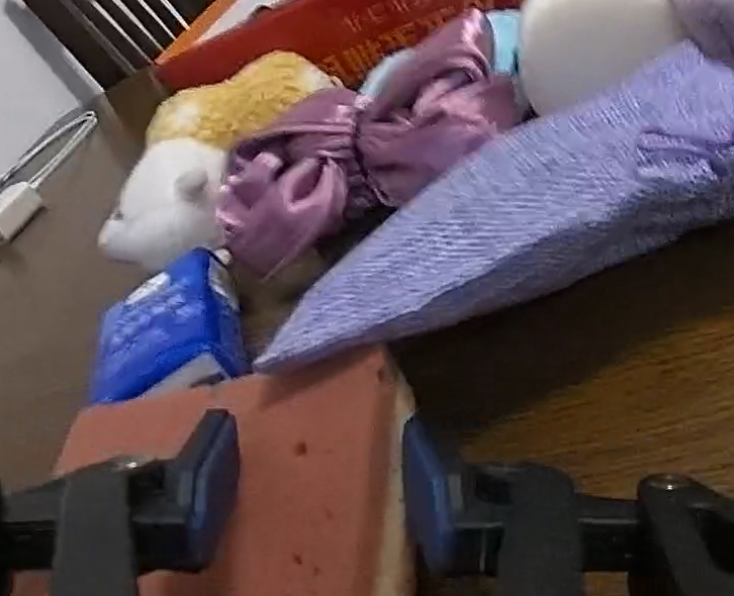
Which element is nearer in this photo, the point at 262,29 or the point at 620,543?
the point at 620,543

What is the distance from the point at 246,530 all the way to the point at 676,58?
16.3cm

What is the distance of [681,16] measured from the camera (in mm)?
205

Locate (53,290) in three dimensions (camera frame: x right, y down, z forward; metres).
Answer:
(-0.196, -0.003, 0.442)

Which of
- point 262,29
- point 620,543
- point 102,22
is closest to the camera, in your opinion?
point 620,543

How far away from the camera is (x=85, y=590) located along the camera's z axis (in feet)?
0.221

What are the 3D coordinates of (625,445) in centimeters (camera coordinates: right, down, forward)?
(5.9, 3.4, 16.2)

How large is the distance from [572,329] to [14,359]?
0.319m

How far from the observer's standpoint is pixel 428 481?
11.1 cm

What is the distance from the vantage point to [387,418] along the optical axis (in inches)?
6.54

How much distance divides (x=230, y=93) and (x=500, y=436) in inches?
9.36

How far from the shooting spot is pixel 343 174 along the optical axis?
0.275 meters

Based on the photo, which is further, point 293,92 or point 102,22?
point 102,22

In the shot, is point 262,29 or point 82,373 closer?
point 82,373

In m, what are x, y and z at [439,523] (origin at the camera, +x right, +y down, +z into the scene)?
(0.010, 0.031, 0.098)

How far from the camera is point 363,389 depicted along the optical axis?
0.563ft

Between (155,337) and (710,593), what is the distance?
0.220 metres

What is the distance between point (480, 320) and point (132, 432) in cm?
10.4

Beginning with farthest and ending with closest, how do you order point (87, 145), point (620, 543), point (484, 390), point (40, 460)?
point (87, 145) → point (40, 460) → point (484, 390) → point (620, 543)

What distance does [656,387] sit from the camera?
0.169m

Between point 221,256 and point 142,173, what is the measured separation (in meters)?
0.055

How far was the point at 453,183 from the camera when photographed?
7.71 inches

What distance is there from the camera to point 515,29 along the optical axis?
0.251m
